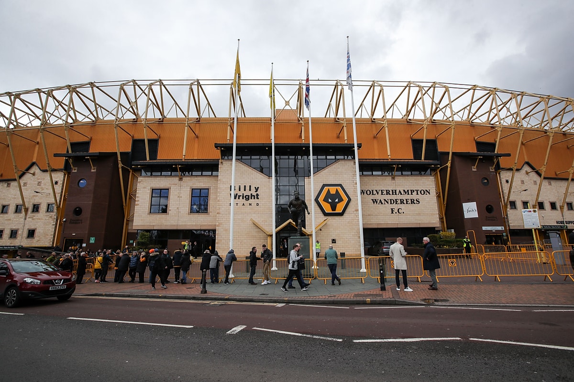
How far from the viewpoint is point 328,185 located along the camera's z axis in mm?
27891

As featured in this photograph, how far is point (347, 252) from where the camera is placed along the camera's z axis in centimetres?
2645

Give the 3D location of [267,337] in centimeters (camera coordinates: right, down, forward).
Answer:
(-39, 291, 561)

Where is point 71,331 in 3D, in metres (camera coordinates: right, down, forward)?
(-4.74, 3.09, 6.22)

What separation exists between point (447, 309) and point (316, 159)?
2210 cm

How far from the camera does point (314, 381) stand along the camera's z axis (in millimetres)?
3701

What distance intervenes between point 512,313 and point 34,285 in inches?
561

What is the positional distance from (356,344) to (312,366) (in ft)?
4.24

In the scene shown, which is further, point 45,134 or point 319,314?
point 45,134

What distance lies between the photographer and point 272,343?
17.2 ft

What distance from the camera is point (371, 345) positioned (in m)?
5.04

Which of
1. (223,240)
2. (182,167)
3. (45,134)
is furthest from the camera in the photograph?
(45,134)

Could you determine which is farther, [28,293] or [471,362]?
[28,293]

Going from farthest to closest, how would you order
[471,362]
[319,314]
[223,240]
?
[223,240]
[319,314]
[471,362]

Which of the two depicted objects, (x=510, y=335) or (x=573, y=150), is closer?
(x=510, y=335)

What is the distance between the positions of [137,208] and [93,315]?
80.4 ft

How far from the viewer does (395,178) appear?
105ft

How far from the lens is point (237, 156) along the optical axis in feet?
94.4

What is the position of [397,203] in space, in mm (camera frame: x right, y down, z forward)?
(12322, 1357, 31516)

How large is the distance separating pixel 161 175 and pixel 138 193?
10.1 ft

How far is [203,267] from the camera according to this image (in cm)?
1296

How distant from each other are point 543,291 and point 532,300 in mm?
1804

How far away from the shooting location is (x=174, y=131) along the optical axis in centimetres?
3625
